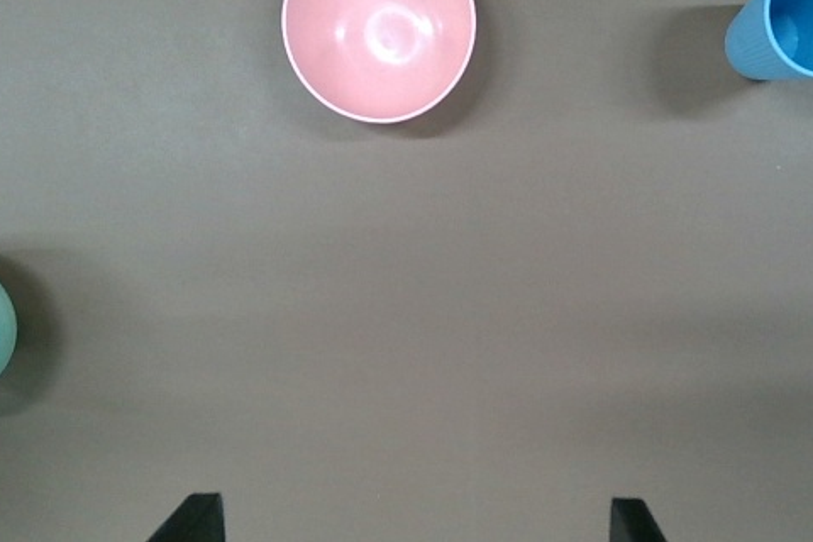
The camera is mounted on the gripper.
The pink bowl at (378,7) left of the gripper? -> yes
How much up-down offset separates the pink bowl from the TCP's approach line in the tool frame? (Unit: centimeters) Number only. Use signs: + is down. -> -21.9
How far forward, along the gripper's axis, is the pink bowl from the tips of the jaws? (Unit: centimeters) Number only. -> 35.1
